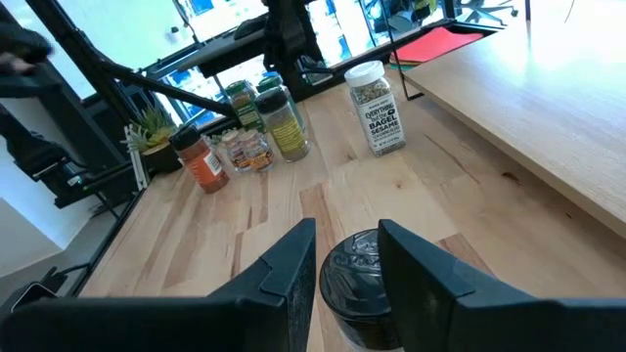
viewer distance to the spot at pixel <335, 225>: 32.7 centimeters.
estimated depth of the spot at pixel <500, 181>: 28.9 centimeters.
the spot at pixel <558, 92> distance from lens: 28.8 centimeters.
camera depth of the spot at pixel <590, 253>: 20.7 centimeters.
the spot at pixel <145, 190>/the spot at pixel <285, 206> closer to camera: The spot at pixel <285, 206>.
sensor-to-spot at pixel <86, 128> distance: 251.1 centimeters.
